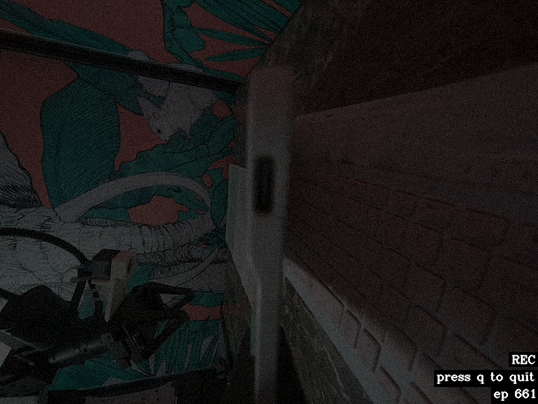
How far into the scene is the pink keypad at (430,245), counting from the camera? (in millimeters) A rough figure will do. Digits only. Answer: 100
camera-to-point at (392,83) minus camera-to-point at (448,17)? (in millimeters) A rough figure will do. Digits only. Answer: 33
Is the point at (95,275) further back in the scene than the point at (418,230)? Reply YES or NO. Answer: YES.
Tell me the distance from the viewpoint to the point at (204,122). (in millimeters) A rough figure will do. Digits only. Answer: 732
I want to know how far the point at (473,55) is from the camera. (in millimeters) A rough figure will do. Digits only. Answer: 118
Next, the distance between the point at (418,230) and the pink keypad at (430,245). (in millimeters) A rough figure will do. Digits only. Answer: 7
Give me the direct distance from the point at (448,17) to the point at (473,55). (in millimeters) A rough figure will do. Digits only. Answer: 29
